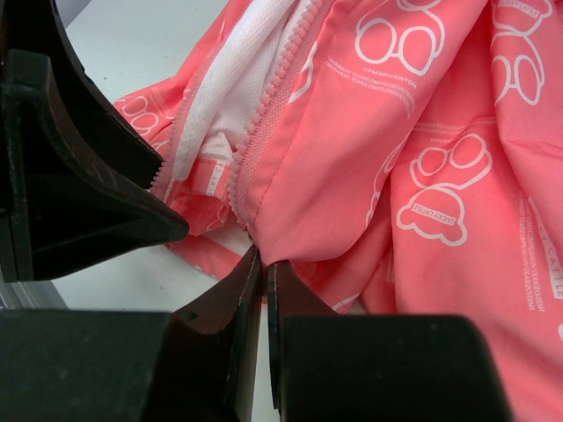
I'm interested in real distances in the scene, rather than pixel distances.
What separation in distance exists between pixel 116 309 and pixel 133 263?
39mm

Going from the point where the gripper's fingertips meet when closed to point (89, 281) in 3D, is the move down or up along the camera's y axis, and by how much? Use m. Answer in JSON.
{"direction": "down", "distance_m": 0.042}

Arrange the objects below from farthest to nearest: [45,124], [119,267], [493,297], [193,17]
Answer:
[193,17], [119,267], [493,297], [45,124]

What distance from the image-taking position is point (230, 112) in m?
0.177

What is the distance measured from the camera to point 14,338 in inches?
1.23

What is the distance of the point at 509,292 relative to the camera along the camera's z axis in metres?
0.136

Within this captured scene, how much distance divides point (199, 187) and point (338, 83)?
9.9cm

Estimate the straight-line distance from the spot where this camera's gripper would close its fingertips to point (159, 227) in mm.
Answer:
63

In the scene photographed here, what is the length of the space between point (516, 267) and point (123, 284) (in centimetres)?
27.4

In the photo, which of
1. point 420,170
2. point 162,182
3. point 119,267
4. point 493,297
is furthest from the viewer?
point 119,267

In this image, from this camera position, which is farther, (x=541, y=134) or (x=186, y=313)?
(x=541, y=134)

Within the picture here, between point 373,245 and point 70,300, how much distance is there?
0.272m

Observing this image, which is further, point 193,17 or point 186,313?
point 193,17

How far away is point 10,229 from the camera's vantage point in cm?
12.3

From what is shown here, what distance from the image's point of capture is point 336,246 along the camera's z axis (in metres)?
0.150

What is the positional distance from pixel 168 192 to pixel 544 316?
0.624 ft

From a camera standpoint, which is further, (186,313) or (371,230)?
(371,230)

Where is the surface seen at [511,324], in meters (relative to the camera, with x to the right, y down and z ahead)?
(0.089, 0.042, 0.132)

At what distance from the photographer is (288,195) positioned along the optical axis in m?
0.140

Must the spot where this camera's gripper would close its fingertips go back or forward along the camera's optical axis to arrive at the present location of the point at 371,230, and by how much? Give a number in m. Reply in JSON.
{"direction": "forward", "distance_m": 0.035}

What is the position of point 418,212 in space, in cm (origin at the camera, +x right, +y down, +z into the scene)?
(6.5, -0.2, 16.4)

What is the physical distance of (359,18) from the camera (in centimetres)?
15.0

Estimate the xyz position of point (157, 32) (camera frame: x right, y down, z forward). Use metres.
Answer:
(-0.170, -0.253, 0.468)

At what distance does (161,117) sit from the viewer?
0.321 m

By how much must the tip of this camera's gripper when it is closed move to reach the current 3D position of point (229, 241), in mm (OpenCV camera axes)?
(-33, 2, 106)

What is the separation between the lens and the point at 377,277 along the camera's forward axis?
0.189m

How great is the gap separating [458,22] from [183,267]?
0.762ft
